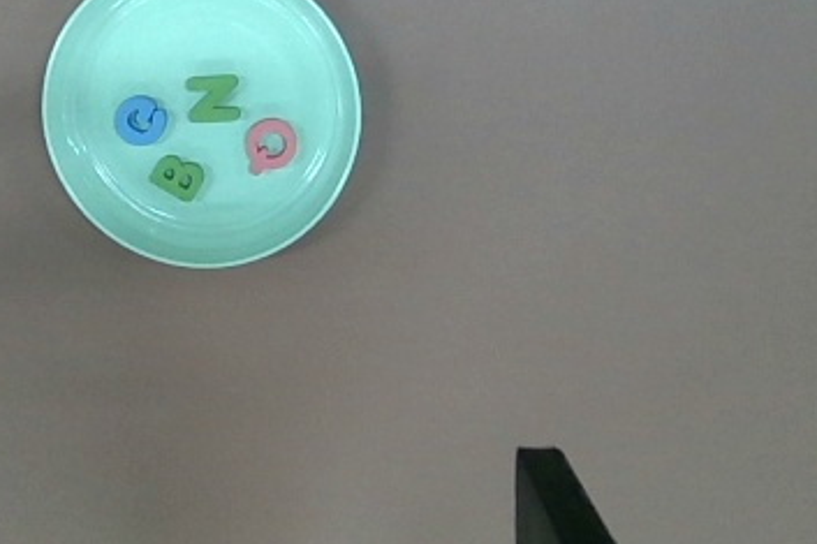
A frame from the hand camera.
Prompt: The gripper tips — how far from the mint green plate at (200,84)?
Response: 0.424 m

